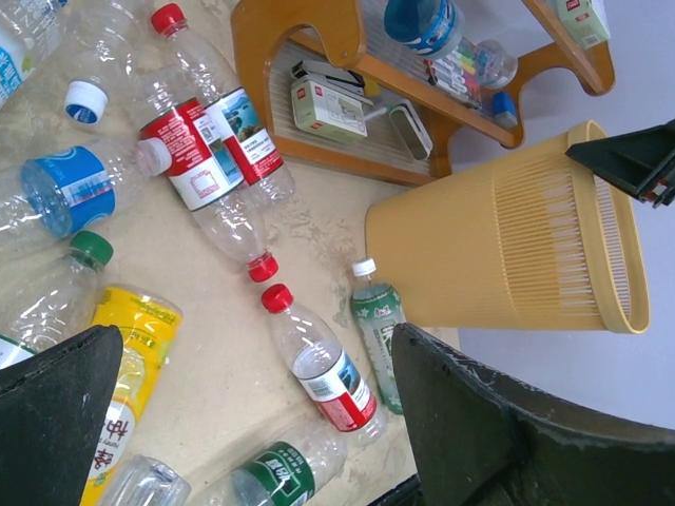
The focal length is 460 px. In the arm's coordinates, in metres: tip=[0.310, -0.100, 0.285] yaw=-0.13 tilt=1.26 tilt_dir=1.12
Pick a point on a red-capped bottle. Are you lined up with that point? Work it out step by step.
Red-capped bottle: pixel (320, 364)
Where the gripper would land if it went straight down: (12, 364)
Offset right in the picture ≈ 0.291 m
Offset up in the picture ≈ 0.011 m
Picture right, in the arm's axes = (cos(yaw), sin(yaw)) = (cos(-0.13), sin(-0.13)) = (0.992, -0.130)
Picture up, in the arm's axes = (-sin(yaw), cos(yaw)) = (0.130, 0.992)
Move = offset right × picture right + offset up × picture up = 0.291 × (0.992, -0.130) + 0.011 × (0.130, 0.992) = (0.290, -0.027) m
Goal = tip + move = (0.310, -0.100) + (0.290, -0.027) = (0.600, -0.127) m
Length of the move = √(0.290² + (-0.027)²) = 0.291 m
Lined up (within 0.02 m)? 0.291 ≥ 0.02, so no
